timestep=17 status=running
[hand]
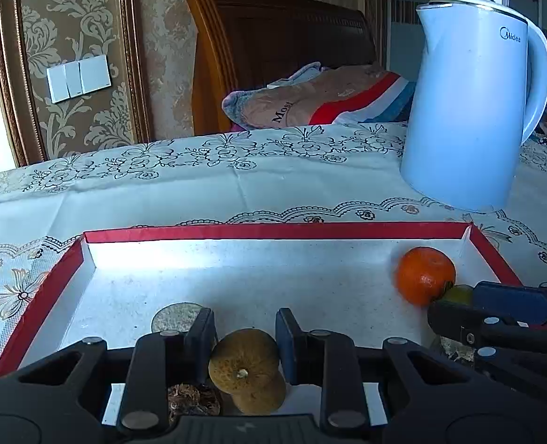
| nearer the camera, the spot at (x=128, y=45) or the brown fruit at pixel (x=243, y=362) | The brown fruit at pixel (x=243, y=362). |
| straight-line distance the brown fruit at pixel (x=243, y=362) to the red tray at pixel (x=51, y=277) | 15.6 centimeters. |
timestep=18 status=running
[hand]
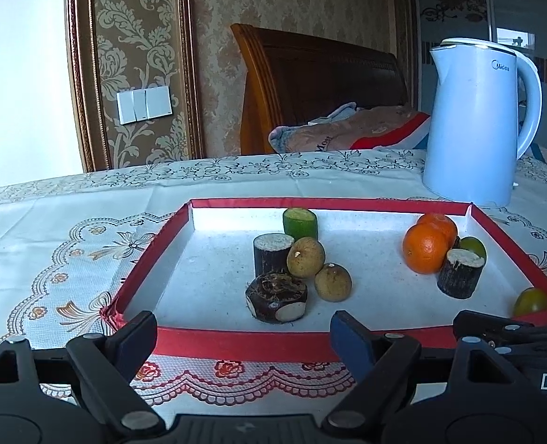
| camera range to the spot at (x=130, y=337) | 10.3 centimeters. |
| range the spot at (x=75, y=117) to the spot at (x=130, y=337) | 85.1 centimeters. |
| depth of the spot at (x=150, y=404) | 17.5 centimeters. |
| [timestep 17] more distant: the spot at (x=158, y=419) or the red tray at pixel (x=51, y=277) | The red tray at pixel (x=51, y=277). |
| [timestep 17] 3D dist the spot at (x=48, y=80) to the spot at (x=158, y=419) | 87.0 centimeters. |
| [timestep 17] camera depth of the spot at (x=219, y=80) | 106.5 centimeters. |
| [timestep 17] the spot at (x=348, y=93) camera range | 128.1 centimeters. |
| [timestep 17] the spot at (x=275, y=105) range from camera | 102.6 centimeters. |
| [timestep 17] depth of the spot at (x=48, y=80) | 65.8 centimeters. |
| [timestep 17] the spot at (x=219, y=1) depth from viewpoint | 102.7 centimeters. |
